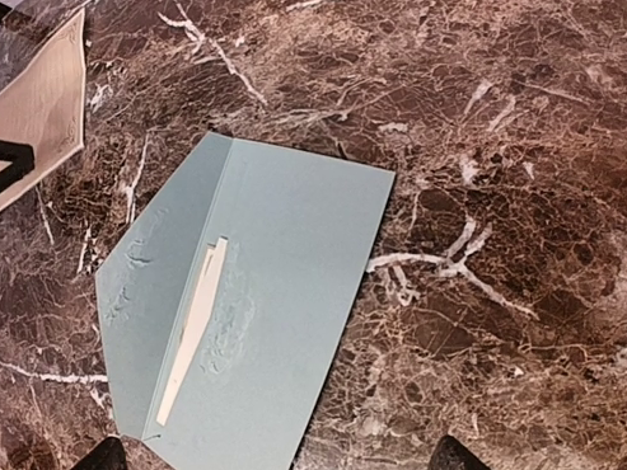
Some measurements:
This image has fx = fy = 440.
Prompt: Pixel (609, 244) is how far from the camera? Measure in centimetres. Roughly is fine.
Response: Maybe 17 centimetres.

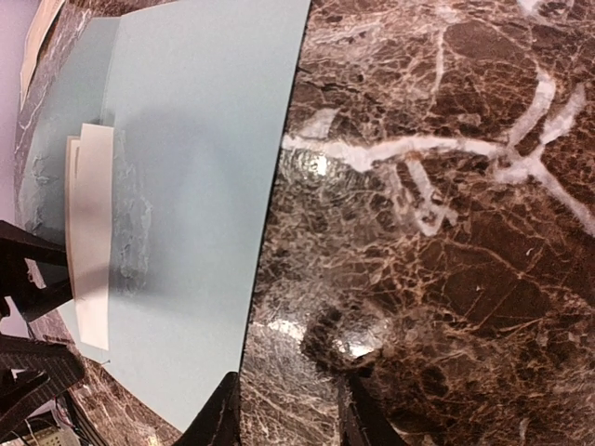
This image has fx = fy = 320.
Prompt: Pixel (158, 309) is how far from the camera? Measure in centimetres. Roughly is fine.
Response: Maybe 15 centimetres.

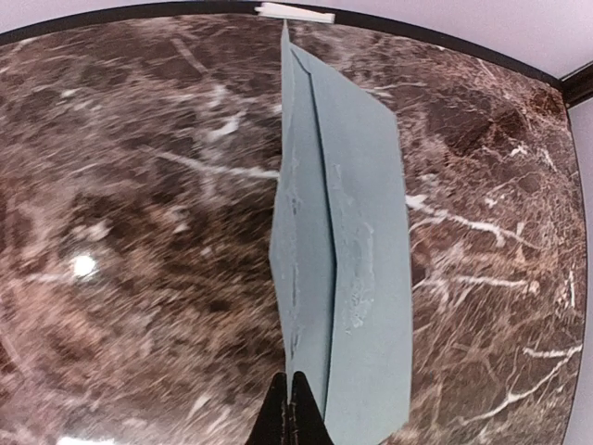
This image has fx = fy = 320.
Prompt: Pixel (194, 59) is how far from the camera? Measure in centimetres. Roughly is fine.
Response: Maybe 20 centimetres.

